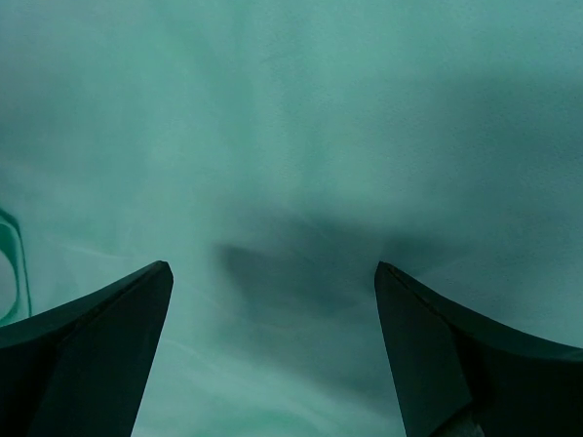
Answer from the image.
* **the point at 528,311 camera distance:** 13.5cm
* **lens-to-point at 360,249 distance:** 15.1cm
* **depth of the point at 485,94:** 11.7cm
